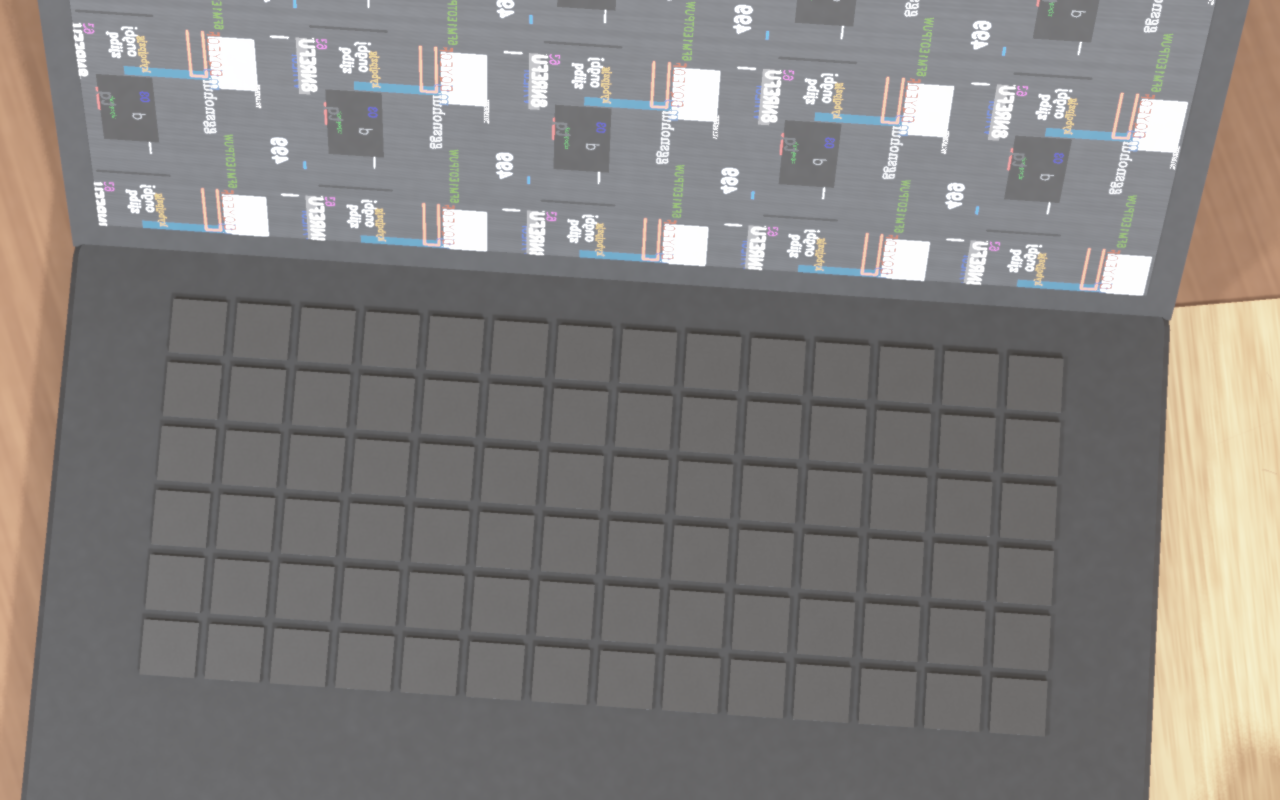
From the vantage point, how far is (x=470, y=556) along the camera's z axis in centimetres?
97.8

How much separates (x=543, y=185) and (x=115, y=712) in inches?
7.75

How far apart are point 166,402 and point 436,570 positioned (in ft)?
0.31

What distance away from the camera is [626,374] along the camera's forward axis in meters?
0.98

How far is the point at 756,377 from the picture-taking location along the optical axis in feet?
3.23

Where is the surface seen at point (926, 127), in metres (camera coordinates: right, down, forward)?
(0.080, -0.076, 0.931)

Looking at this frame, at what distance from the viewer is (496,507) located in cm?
98.0

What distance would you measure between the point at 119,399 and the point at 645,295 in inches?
6.21

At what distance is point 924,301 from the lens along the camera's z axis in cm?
98.9

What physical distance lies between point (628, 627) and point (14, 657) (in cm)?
18.1

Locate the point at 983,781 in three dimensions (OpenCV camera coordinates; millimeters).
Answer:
(99, 110, 968)

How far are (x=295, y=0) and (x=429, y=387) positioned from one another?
0.438 ft

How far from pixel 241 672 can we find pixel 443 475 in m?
0.08

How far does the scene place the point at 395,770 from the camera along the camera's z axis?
0.97m

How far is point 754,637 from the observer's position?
973 mm

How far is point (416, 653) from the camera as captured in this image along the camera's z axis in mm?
972

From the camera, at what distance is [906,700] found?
3.183 ft

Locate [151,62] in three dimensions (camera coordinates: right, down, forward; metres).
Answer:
(-0.136, -0.094, 0.929)
